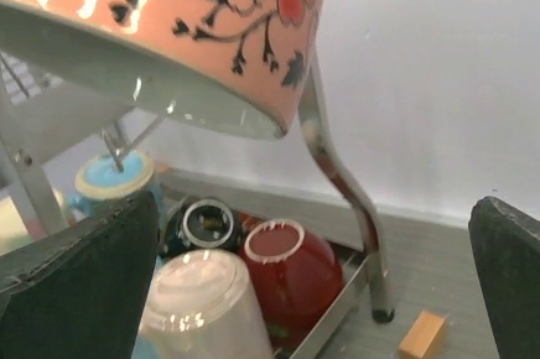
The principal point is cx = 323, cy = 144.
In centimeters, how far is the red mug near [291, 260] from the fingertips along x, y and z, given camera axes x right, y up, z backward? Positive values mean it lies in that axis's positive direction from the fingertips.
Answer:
(-2.5, -8.6, -33.1)
